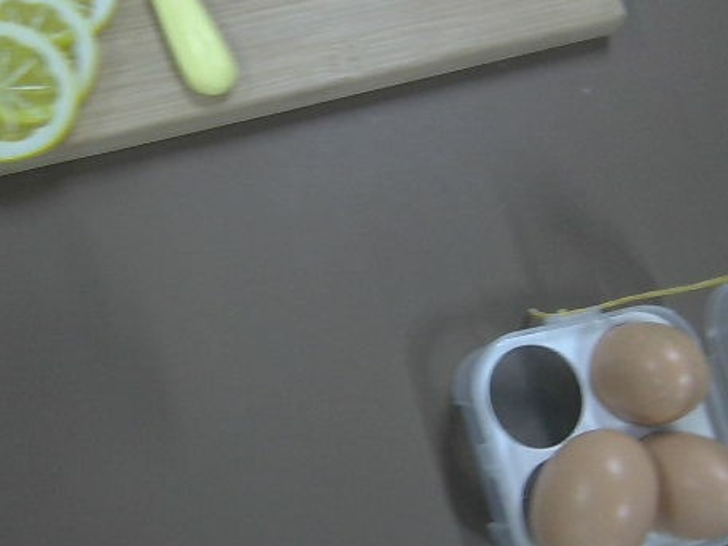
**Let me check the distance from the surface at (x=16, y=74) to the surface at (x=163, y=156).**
Roughly 6.7cm

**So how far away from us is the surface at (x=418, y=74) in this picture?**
Roughly 35.1cm

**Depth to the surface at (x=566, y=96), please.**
Roughly 37.6cm

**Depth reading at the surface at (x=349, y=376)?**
Roughly 32.3cm

